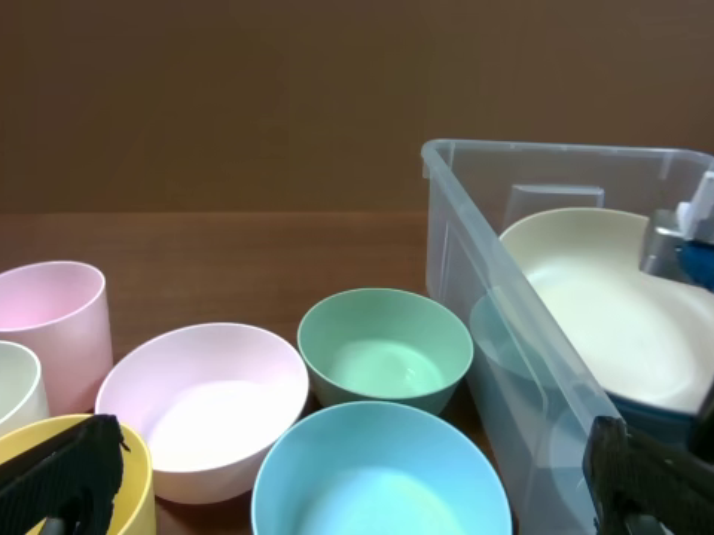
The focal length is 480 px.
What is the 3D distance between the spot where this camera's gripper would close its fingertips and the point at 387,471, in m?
0.20

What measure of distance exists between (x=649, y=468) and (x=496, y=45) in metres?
0.56

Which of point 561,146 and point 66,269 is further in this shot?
point 561,146

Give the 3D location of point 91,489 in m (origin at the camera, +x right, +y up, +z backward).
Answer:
(-0.047, -0.040, -0.085)

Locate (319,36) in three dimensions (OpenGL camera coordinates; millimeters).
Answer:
(-41, 249, -519)

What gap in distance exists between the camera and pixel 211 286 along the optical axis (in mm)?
455

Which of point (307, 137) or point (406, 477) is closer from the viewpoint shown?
point (406, 477)

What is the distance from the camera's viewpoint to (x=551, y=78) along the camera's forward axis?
1.884 ft

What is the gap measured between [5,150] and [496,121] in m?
0.57

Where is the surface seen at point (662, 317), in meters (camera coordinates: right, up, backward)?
(0.250, -0.041, -0.392)

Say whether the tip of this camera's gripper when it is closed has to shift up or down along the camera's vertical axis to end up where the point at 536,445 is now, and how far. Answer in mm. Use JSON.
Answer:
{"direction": "down", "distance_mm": 52}

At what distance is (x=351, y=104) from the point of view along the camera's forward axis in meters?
0.56

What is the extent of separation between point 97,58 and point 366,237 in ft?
1.12

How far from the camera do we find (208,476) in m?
0.23

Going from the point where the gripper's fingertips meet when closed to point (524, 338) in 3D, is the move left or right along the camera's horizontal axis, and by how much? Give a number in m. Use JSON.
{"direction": "right", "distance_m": 0.074}

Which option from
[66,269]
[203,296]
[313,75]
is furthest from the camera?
[313,75]

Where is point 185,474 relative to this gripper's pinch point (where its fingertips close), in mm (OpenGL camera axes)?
(-81, -65, -133)

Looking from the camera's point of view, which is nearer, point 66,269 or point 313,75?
point 66,269

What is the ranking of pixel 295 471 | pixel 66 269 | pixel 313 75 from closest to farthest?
pixel 295 471, pixel 66 269, pixel 313 75

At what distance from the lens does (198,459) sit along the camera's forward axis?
28.8 cm

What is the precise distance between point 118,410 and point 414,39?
18.41 inches

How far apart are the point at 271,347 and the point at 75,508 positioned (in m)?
0.24

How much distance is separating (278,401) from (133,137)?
38.9 cm

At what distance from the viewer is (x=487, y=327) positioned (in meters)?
0.30

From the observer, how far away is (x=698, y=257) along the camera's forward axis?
200mm

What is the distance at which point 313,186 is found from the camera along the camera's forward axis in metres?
0.60

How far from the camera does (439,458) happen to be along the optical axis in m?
0.26
